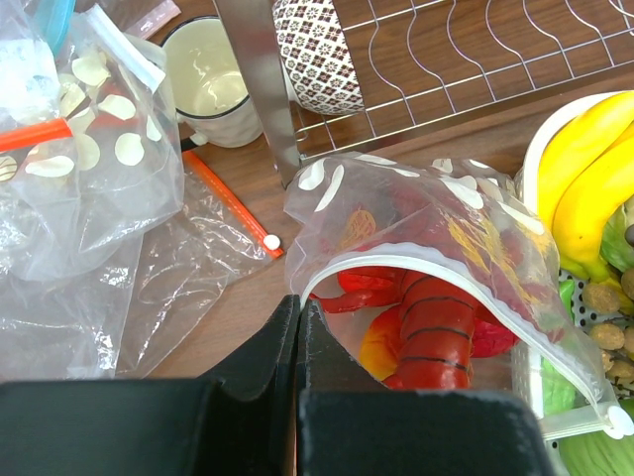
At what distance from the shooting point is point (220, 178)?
390 millimetres

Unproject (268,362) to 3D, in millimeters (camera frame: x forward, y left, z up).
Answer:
(84, 12, -26)

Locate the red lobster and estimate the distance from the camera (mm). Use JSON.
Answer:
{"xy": [436, 332], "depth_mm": 180}

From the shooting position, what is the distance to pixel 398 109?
354mm

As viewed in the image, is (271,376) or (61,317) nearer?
(271,376)

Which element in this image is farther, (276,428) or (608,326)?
(608,326)

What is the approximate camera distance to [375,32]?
1.179 feet

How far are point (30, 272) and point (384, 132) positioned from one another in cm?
33.6

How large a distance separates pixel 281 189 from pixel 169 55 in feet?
0.50

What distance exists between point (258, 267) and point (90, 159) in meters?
0.17

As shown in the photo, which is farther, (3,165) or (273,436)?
(3,165)

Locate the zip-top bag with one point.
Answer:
(446, 219)

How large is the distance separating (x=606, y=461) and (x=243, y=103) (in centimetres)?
39.1

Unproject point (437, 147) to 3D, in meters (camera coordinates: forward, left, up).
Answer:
(0.391, -0.116, 0.095)

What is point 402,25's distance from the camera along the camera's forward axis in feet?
1.18

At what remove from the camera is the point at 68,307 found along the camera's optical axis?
12.75 inches

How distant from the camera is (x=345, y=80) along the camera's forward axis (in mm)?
277

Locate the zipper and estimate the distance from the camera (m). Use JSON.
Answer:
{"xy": [416, 263], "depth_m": 0.131}

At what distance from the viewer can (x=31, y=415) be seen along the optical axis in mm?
31

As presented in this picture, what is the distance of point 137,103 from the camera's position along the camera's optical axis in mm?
324
